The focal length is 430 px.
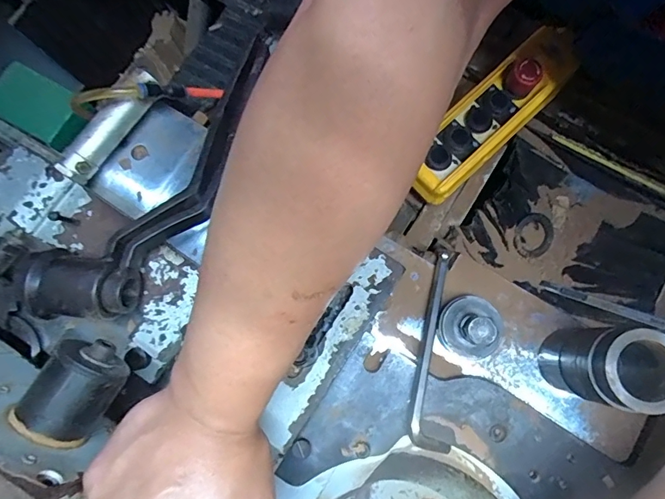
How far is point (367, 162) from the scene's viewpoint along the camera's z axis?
0.540 feet

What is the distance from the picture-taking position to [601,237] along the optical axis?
1.640 ft

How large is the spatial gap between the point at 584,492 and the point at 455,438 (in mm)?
115

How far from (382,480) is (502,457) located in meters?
0.122

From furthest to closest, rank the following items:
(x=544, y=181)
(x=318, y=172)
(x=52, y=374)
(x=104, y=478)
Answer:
(x=544, y=181) → (x=52, y=374) → (x=104, y=478) → (x=318, y=172)

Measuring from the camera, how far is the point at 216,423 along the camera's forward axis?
245 mm

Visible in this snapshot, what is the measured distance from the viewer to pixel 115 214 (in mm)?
440

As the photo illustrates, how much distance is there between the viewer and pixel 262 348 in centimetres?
22.2

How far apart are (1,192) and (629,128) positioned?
0.658 metres

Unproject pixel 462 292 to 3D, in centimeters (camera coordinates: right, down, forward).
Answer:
(12.6, 4.1, 40.5)

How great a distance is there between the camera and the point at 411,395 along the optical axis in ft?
1.238

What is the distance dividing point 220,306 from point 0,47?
2.178 ft

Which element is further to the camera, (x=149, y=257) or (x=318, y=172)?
(x=149, y=257)

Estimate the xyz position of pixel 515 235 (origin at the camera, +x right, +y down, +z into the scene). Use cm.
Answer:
(23.2, -1.8, 52.3)

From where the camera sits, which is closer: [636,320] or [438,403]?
[438,403]

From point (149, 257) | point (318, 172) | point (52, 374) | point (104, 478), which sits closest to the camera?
point (318, 172)

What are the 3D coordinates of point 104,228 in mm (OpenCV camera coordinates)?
(-219, -20, 434)

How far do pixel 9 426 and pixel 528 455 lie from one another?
387 millimetres

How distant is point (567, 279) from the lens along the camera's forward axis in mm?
508

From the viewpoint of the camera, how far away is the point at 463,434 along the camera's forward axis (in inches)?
14.42

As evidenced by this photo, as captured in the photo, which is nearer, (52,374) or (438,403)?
(52,374)

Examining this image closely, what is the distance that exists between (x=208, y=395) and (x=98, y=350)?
12.6 cm

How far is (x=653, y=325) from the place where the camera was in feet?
1.405
